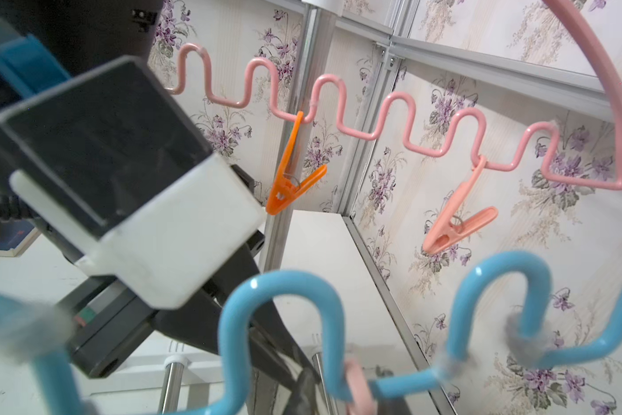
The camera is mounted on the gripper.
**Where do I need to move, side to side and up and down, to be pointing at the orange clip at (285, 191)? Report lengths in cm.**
left 4.7cm, up 0.1cm

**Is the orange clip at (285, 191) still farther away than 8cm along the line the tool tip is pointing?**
yes

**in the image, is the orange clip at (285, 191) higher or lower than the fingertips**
higher

